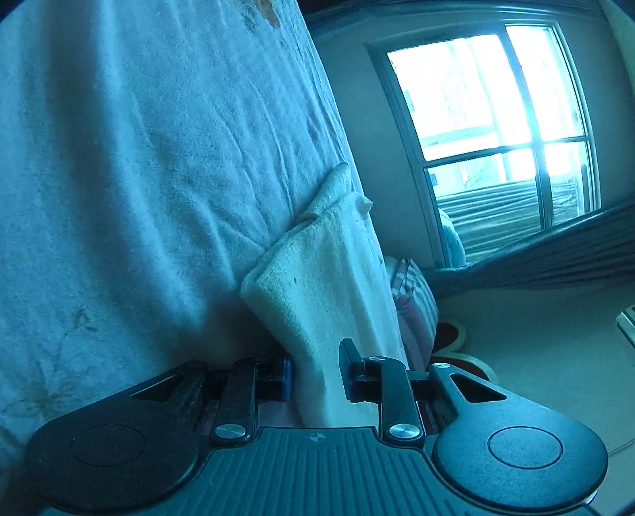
(1) How much distance separates the camera from the spot at (383,179)?
[a] 95 cm
[b] 184 cm
Solution: b
(2) How far is the spot at (428,39) from me, looking through this camera?
[a] 138 cm
[b] 515 cm
[c] 266 cm
[d] 998 cm
Solution: a
(3) If you stretched a string from the spot at (366,131) straight to the spot at (357,129), how long would it be?
[a] 6 cm
[b] 12 cm
Solution: a
(4) Depth ordering question: the spot at (550,403) in front of the spot at (366,131) relative to the camera?
[a] Yes
[b] No
Solution: a
(5) Say the depth of the spot at (386,146).
[a] 174 cm
[b] 121 cm
Solution: a
(6) How far is it from the spot at (550,403) over to the spot at (383,179)?
[a] 171 cm
[b] 369 cm
Solution: a
(7) Checking: how far is the spot at (552,226) from my camera right now?
[a] 163 cm
[b] 231 cm
[c] 115 cm
[d] 81 cm
Solution: a
